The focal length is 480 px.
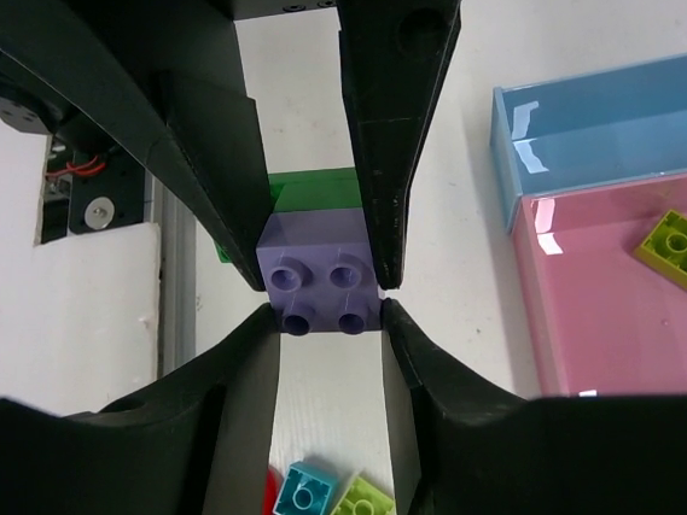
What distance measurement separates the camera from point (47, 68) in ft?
0.270

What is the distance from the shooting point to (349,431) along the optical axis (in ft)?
1.094

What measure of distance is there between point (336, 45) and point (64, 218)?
29.4 cm

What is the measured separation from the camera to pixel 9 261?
1.448 feet

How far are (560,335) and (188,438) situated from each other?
302 millimetres

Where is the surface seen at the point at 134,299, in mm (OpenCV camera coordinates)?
(-173, 35, 396)

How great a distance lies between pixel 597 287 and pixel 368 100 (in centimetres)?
28.5

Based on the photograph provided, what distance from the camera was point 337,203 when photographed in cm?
14.4

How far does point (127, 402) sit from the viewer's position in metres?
0.078

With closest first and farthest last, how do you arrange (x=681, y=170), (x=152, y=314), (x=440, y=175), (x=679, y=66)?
(x=681, y=170) → (x=679, y=66) → (x=440, y=175) → (x=152, y=314)

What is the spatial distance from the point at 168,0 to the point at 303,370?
0.946ft

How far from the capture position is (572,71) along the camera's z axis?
0.359 m

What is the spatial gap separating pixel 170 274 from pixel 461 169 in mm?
252

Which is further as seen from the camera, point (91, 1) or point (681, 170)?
point (681, 170)

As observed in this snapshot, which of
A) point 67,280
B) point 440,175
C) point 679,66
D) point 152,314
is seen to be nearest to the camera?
point 679,66

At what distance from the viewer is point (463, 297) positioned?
338 millimetres

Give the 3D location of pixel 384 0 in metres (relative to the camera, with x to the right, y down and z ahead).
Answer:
(0.006, -0.039, 0.071)

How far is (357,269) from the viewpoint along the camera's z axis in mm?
126

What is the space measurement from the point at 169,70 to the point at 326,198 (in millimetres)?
65

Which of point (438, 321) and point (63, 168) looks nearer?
point (438, 321)

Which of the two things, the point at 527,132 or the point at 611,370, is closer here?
the point at 611,370

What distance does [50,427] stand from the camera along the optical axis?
0.131 feet

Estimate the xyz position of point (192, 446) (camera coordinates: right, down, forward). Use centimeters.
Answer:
(-2.0, 2.6, 6.5)
